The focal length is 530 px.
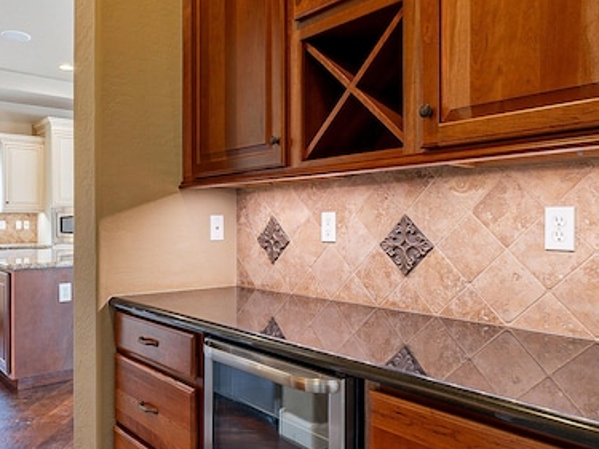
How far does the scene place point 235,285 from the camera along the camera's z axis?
2.45m

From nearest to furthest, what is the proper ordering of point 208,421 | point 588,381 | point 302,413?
point 588,381, point 302,413, point 208,421

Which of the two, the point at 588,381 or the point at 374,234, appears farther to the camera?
the point at 374,234

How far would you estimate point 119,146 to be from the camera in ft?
6.87

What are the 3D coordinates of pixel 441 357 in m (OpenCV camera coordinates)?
(0.31, 0.30, 1.24)

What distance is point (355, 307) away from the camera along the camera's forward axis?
6.10ft

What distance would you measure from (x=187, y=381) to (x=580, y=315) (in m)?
1.12

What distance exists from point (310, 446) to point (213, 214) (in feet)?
4.31

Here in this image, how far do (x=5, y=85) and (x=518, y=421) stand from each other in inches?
259

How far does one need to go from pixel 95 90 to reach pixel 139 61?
229mm

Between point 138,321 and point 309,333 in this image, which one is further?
point 138,321

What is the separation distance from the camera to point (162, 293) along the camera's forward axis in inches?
86.5

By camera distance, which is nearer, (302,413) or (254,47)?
(302,413)

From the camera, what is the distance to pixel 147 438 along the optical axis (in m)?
1.86

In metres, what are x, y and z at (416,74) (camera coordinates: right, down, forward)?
(0.30, -0.39, 1.41)

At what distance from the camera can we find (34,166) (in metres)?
6.68

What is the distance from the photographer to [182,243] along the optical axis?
90.0 inches

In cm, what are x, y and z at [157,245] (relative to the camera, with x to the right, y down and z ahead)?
(-61, 9, 221)

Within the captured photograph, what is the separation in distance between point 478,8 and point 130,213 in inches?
57.5

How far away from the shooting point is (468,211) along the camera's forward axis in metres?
1.64

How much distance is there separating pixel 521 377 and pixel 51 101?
690cm

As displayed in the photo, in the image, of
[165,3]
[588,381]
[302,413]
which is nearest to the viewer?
[588,381]

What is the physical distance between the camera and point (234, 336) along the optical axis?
148 centimetres
